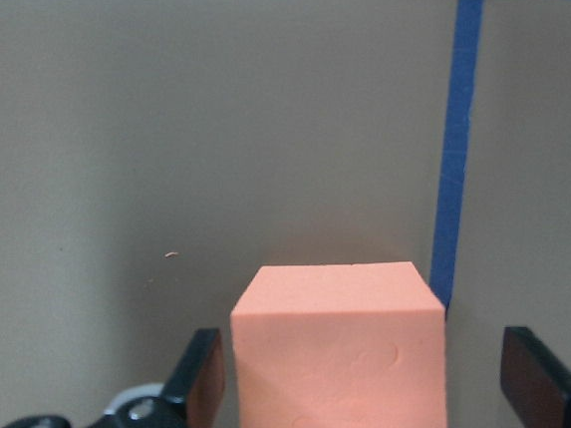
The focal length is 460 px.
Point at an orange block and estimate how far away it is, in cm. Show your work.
Position in the image: (340, 343)
Edge pixels: (237, 370), (444, 364)
Span in the image = √((444 - 237)² + (370 - 364)²) = 207 px
Real span ≈ 5.8 cm
Distance from the camera = focal length × real span / span in the image = 460 × 5.8 / 207 = 12.9 cm
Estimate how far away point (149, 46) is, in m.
0.183
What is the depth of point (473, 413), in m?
0.198
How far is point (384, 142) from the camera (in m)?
0.188
